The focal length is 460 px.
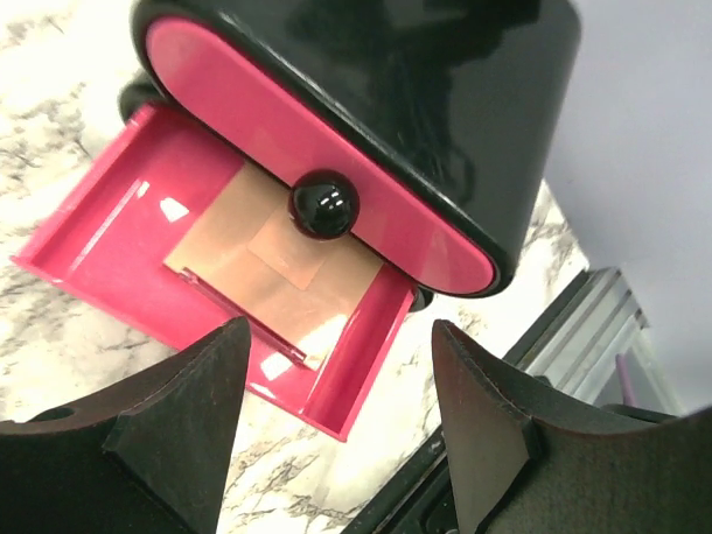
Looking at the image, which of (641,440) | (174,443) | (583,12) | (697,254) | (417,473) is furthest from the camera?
(697,254)

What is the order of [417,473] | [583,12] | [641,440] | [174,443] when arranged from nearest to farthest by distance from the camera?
[641,440] → [174,443] → [417,473] → [583,12]

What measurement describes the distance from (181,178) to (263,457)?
0.191 metres

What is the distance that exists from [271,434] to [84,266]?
168 millimetres

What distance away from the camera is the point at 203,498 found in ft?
0.348

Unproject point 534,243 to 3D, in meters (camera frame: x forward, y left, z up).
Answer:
(0.509, -0.199, 0.027)

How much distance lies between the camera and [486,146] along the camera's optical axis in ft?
0.679

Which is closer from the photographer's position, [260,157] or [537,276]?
[260,157]

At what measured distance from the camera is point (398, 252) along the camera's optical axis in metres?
0.228

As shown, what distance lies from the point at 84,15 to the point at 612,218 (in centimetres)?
55.3

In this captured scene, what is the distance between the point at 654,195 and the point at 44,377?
57.5cm

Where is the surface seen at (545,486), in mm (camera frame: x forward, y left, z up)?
(58, -25, -28)

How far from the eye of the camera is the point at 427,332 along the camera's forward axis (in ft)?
1.325

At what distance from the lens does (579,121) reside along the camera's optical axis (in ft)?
1.684

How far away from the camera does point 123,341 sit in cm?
28.1

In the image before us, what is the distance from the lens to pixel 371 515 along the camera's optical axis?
1.118ft

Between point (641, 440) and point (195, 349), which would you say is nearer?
point (641, 440)

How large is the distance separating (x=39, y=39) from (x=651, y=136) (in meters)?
0.541

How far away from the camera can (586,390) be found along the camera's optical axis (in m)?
0.498

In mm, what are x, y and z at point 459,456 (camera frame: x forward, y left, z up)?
(109, -25, -46)

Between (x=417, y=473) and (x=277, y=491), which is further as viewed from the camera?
(x=417, y=473)

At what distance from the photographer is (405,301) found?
26.6 centimetres

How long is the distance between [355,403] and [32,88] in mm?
277
